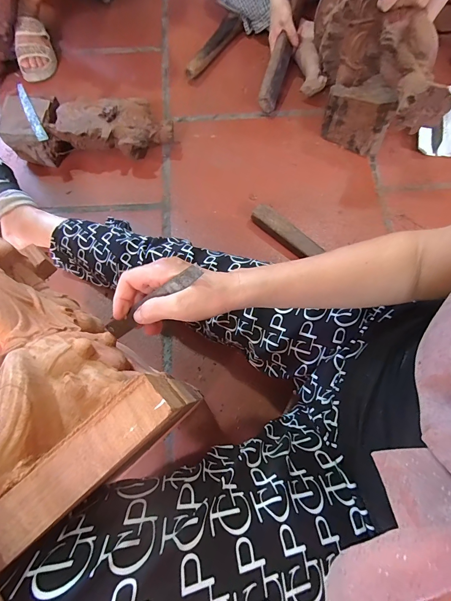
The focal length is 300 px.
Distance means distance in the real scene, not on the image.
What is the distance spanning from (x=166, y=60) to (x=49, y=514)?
1047mm

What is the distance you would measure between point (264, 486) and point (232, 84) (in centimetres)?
94.4

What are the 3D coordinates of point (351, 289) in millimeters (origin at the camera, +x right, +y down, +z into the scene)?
(131, -11, 322)

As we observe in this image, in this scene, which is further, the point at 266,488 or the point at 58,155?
the point at 58,155

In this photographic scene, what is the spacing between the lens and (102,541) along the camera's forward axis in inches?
7.98

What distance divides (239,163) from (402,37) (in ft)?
1.268

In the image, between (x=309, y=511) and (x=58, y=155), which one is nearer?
(x=309, y=511)

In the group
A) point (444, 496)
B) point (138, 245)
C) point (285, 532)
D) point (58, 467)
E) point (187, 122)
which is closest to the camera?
point (444, 496)

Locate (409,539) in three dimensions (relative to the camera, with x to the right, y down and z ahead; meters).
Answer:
(0.086, 0.111, 0.142)

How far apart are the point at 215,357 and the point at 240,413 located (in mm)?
119

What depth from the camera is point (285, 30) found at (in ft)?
2.509

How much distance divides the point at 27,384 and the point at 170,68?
0.944 m

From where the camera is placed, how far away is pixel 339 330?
40.7 cm

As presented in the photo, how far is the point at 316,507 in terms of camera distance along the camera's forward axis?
29.2 cm

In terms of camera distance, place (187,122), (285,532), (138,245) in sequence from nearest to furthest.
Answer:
(285,532), (138,245), (187,122)

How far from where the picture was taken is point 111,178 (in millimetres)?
748

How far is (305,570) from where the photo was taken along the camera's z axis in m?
0.244

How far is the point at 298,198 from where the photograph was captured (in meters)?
0.736

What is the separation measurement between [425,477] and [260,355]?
0.293 meters

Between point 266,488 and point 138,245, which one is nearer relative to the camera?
point 266,488

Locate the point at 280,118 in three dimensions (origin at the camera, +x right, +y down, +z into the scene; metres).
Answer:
(0.143, -0.476, 0.816)

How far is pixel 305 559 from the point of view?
0.249m

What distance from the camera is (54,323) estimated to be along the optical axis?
36.3 centimetres
